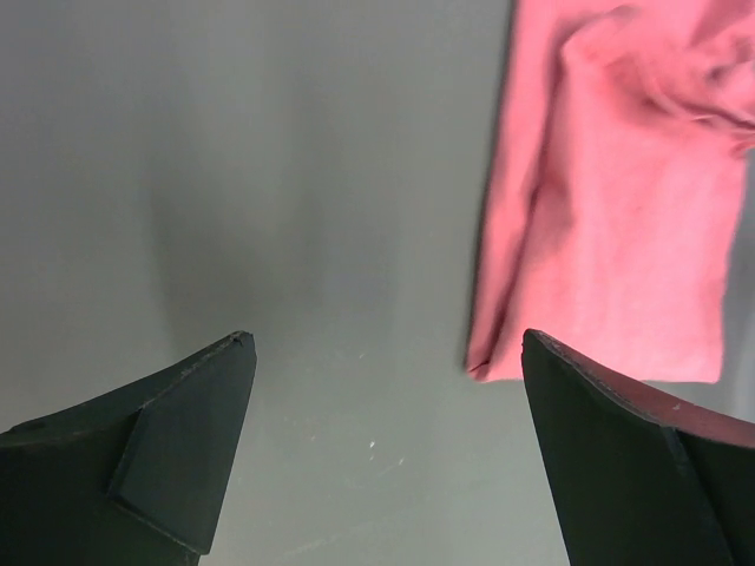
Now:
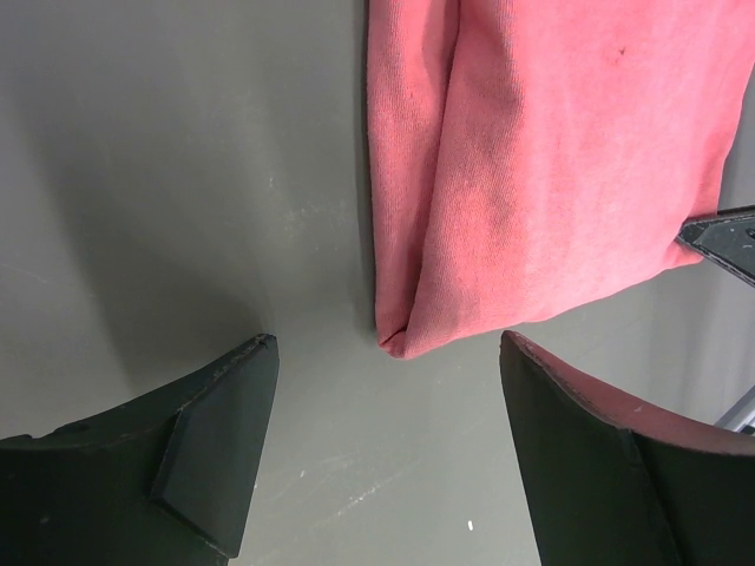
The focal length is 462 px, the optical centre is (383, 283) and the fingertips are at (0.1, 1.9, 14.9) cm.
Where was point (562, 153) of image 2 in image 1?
[600, 260]
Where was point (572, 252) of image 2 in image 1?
[606, 328]
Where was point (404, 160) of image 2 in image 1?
[501, 249]
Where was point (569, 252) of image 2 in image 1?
[604, 327]
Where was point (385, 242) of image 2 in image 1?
[482, 299]
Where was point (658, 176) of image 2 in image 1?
[670, 295]
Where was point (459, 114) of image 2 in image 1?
[538, 226]
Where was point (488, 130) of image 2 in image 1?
[556, 236]
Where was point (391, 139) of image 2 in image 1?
[495, 235]
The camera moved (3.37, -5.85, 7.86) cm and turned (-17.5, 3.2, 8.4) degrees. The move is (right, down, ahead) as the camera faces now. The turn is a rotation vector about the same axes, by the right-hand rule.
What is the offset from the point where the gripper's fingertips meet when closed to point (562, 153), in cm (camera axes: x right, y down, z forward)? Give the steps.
In image 1: (600, 260)
Lens distortion: small
Corrected for the turn = (600, 260) rotated by (17.5, -3.2, -8.4) degrees = (567, 82)
Disparity in y = 82 − 153 = -71 px
Pixels from centre = 82 − 283 = -201 px
Depth = (focal length × move down − pixels from centre × move ahead) ÷ disparity = (462 × (-5.85) − (-201) × 7.86) ÷ (-71) = (-2702.7 − (-1579.86)) ÷ (-71) = -1122.84 ÷ (-71) = 15.8 cm
Right of the camera = (x − centre x) × depth ÷ focal length = (562 − 383) × 15.8 ÷ 462 = 6.1 cm
Down from the camera = (y − centre y) × depth ÷ focal length = (153 − 283) × 15.8 ÷ 462 = -4.4 cm
Offset = (right, down, depth) − fingertips = (6.1, -4.4, 15.8) − (0.1, 1.9, 14.9) = (6.0, -6.3, 0.9) cm
Between the fingers? no
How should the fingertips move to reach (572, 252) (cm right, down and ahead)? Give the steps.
In image 1: (606, 328)
Lens distortion: small
Corrected for the turn = (606, 328) rotated by (17.5, -3.2, -8.4) degrees = (574, 155)
Disparity in y = 155 − 252 = -97 px
Pixels from centre = 155 − 283 = -128 px
Depth = (focal length × move down − pixels from centre × move ahead) ÷ disparity = (462 × (-5.85) − (-128) × 7.86) ÷ (-97) = (-2702.7 − (-1006.08)) ÷ (-97) = -1696.62 ÷ (-97) = 17.5 cm
Right of the camera = (x − centre x) × depth ÷ focal length = (572 − 383) × 17.5 ÷ 462 = 7.2 cm
Down from the camera = (y − centre y) × depth ÷ focal length = (252 − 283) × 17.5 ÷ 462 = -1.2 cm
Offset = (right, down, depth) − fingertips = (7.2, -1.2, 17.5) − (0.1, 1.9, 14.9) = (7.1, -3.1, 2.6) cm
Between the fingers? no
